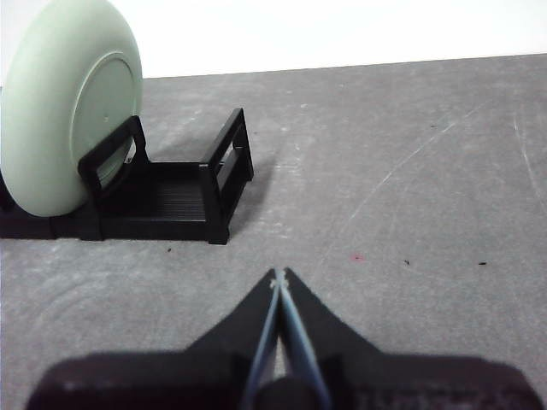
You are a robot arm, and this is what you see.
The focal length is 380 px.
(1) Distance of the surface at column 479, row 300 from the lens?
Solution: 25.6 centimetres
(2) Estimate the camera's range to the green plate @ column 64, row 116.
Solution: 28.0 centimetres
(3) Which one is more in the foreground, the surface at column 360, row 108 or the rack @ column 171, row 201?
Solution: the rack @ column 171, row 201
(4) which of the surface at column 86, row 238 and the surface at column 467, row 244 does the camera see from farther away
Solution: the surface at column 86, row 238
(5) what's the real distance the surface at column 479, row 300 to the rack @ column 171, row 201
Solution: 28.1 centimetres
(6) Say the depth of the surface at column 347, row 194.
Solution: 37.4 centimetres
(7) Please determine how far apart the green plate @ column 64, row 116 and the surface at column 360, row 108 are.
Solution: 38.7 centimetres
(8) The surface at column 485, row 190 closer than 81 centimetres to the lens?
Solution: yes
